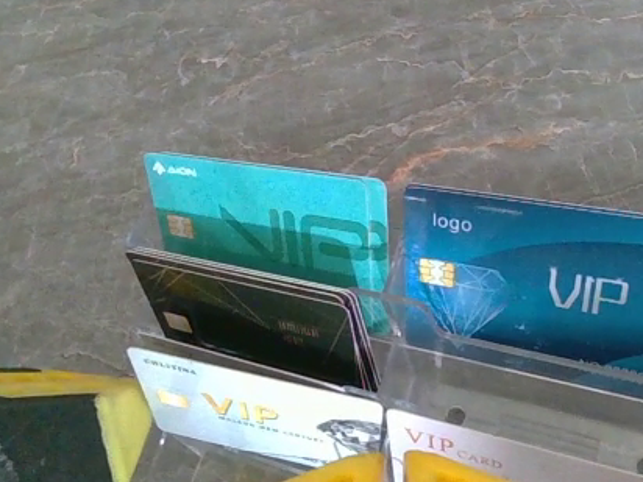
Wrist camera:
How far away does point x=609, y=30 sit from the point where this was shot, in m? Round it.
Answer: Maybe 0.31 meters.
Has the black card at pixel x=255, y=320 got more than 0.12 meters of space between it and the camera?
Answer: yes
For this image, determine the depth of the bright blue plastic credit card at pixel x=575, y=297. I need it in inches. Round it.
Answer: The camera is 6 inches from the bright blue plastic credit card at pixel x=575, y=297.
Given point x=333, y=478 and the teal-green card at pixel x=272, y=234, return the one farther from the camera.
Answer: The teal-green card at pixel x=272, y=234.
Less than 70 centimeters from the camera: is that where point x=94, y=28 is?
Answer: yes
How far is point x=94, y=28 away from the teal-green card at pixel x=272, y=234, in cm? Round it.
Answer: About 35 centimeters.
